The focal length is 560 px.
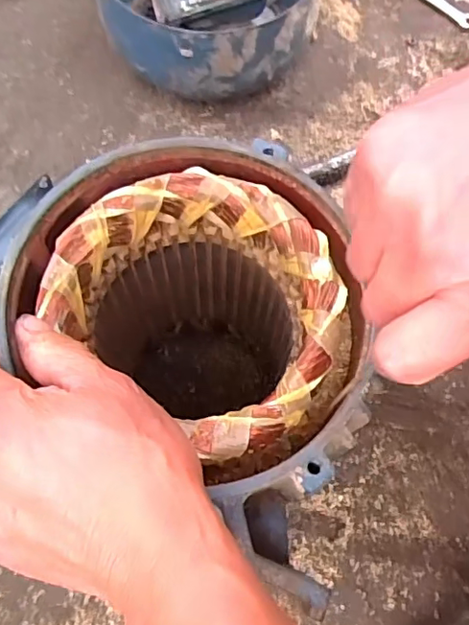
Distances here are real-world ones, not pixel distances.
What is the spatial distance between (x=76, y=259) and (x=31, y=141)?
13.35 inches

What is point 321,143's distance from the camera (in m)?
0.58

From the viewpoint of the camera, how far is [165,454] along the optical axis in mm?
211

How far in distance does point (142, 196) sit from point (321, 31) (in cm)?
43.4

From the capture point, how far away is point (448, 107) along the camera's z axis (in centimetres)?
19.1

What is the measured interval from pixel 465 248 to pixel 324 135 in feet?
1.44

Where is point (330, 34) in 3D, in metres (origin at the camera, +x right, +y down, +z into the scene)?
(0.103, -0.296, 0.630)

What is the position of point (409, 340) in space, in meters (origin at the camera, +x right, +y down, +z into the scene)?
(0.059, 0.010, 0.189)

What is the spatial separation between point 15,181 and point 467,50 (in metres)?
0.49

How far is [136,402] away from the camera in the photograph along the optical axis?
0.733ft

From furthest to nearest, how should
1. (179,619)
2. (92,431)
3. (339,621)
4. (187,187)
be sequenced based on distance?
(339,621) → (187,187) → (92,431) → (179,619)

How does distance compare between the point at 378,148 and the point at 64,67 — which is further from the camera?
the point at 64,67

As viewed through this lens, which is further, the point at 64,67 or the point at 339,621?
the point at 64,67

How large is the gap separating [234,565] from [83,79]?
547 millimetres

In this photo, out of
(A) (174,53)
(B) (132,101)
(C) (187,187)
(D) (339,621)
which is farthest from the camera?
(B) (132,101)

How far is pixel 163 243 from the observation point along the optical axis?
33.0 cm

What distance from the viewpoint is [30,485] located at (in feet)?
0.65

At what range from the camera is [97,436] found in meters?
0.20

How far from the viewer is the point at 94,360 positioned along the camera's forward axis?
23.5 centimetres

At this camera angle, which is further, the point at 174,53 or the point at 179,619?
the point at 174,53

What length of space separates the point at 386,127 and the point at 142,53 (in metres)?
0.40

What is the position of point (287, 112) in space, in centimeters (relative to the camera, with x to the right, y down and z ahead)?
(5.4, -20.1, 59.0)

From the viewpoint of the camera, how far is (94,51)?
0.62m
